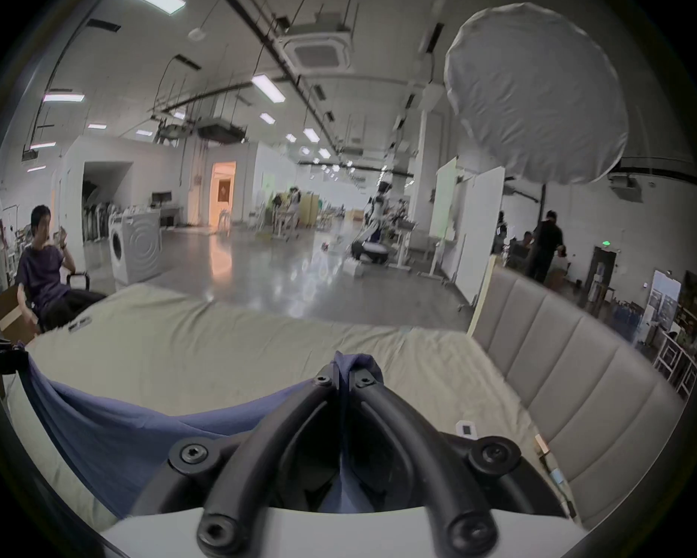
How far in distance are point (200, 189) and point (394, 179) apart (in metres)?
6.793

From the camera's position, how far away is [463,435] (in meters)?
0.398

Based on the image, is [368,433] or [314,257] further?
[314,257]

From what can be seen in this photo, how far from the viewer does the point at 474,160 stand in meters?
5.032

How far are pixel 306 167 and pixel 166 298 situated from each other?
6.816 metres

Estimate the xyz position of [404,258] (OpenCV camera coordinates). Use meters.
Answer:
(1.115, -0.407, 4.159)

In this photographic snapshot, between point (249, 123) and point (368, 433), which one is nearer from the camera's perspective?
point (368, 433)

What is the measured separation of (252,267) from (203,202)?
548.2cm

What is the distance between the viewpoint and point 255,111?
17.256 ft

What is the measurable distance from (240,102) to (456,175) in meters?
6.801

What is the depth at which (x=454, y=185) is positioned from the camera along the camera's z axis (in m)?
3.173

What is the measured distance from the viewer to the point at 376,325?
6.220ft

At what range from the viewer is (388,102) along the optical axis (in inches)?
195.48

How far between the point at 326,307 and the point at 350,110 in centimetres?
693.0

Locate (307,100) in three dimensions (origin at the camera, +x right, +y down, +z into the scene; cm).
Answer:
(-102.4, -450.4, 407.9)

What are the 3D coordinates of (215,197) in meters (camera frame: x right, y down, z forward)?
(-4.684, -2.853, 6.165)

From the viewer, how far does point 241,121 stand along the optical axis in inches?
208.04

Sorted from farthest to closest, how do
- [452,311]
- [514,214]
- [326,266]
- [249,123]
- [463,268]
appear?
[514,214] > [249,123] > [326,266] > [463,268] > [452,311]

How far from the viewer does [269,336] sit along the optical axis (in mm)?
746

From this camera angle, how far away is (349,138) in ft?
21.309

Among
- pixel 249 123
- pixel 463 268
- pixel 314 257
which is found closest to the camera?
pixel 463 268

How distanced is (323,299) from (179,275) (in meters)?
2.023

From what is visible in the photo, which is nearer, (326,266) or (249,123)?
(326,266)
